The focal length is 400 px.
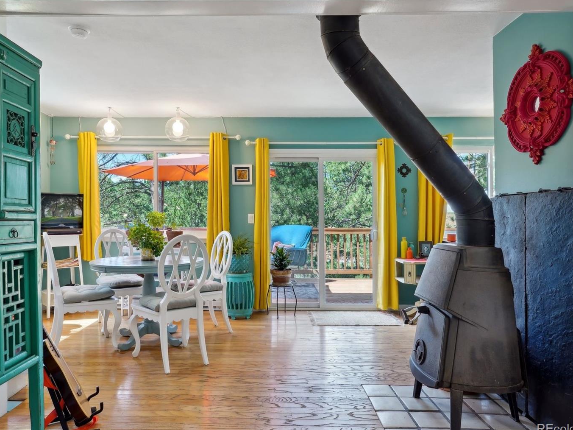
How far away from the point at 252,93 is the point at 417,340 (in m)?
2.79

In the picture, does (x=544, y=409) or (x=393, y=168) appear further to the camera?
(x=393, y=168)

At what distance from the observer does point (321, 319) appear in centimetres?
456

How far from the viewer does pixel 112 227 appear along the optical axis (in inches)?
189

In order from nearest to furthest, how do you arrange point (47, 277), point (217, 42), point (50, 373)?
1. point (50, 373)
2. point (217, 42)
3. point (47, 277)

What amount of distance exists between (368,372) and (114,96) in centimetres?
360

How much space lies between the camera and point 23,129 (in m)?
1.84

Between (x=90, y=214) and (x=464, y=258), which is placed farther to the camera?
(x=90, y=214)

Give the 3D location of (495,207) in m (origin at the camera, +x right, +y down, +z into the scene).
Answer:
(1.40, -0.05, 2.76)

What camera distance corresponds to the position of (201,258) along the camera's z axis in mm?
3703

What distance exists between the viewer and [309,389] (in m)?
2.72

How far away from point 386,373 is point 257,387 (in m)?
1.00

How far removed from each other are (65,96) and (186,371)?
3.08 metres

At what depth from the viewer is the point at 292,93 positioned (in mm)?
4084

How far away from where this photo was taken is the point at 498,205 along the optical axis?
107 inches

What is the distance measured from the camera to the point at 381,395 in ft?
8.65

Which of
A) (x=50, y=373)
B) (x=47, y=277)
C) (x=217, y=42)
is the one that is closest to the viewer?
(x=50, y=373)

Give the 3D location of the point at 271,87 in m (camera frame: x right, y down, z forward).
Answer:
(-0.15, -1.24, 3.88)

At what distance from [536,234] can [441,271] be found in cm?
56

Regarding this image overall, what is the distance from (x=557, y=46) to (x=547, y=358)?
1.67m

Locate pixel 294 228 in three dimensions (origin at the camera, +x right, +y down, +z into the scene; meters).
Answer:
(0.10, 0.17, 5.12)

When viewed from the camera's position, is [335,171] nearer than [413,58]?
No

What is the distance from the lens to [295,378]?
2.88 metres
